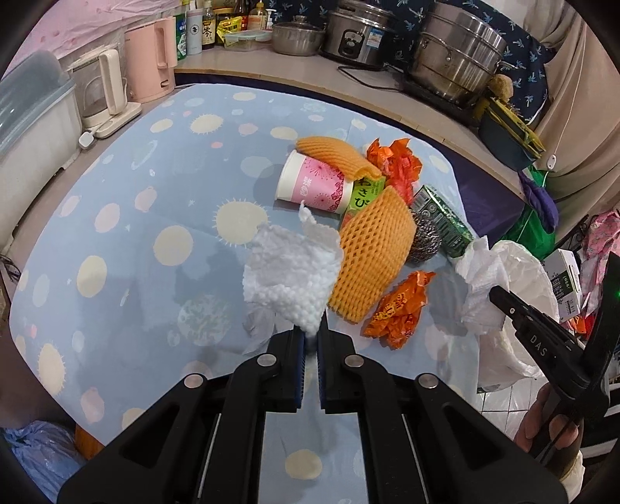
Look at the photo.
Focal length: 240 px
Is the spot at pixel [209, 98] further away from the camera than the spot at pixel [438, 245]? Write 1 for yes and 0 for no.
1
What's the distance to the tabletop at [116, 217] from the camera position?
0.232m
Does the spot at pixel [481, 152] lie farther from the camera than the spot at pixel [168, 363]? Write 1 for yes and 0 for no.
1
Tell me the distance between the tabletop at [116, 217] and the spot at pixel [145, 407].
0.230m
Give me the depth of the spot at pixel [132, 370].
0.159m
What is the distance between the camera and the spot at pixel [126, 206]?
0.242m
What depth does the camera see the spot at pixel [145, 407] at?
0.145m
